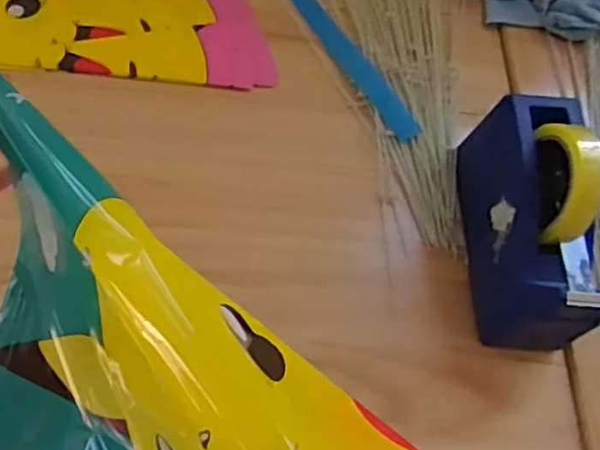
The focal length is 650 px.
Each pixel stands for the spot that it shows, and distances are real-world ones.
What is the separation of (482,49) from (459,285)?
10.91 inches

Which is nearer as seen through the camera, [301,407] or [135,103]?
[301,407]

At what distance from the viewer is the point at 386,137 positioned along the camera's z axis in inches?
27.29

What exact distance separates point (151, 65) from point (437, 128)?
0.964ft

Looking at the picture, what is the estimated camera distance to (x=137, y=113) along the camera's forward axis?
0.63 meters

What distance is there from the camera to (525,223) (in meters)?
0.59

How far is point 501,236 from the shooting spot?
60.6cm

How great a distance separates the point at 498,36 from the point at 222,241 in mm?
408

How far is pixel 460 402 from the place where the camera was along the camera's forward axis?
589 millimetres

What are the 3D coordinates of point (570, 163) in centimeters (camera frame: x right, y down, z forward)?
(19.9, -4.4, 57.3)

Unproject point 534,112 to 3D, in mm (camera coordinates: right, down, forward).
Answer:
(186, -91, 621)

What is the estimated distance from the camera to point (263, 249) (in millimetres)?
588

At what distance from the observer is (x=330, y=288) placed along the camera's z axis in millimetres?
592

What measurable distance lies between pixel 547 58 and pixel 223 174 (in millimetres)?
385

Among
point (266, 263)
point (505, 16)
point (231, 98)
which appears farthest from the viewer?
point (505, 16)

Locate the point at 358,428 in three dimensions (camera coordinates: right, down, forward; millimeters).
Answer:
(19, 74, 240)

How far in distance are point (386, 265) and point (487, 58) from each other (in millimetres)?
276

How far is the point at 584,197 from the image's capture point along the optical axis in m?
0.56

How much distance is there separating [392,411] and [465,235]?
0.19m

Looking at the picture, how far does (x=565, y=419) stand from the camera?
0.60 meters

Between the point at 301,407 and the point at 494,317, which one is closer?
the point at 301,407

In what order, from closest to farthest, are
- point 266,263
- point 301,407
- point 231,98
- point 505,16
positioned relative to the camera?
point 301,407 < point 266,263 < point 231,98 < point 505,16

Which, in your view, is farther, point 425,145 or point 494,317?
point 425,145
